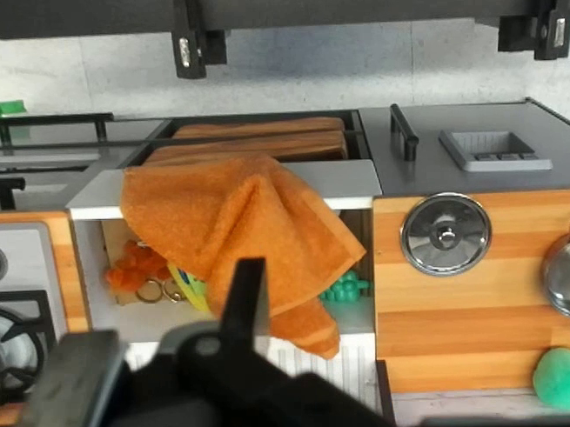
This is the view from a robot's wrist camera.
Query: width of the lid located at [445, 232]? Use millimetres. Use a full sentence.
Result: Edge to edge, the lid located at [445, 232] spans 100 millimetres.
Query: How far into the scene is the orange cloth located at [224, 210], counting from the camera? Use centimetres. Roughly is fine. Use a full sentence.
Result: The range from the camera to the orange cloth located at [224, 210] is 67 centimetres.
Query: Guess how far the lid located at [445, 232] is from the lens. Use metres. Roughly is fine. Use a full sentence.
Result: In this image, the depth of the lid located at [445, 232] is roughly 0.72 metres.
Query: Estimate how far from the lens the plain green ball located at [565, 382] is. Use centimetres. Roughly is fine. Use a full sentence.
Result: Measured from the camera, the plain green ball located at [565, 382] is 77 centimetres away.
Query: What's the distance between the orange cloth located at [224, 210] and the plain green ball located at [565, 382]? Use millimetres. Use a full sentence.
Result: distance from the orange cloth located at [224, 210] to the plain green ball located at [565, 382] is roughly 455 millimetres
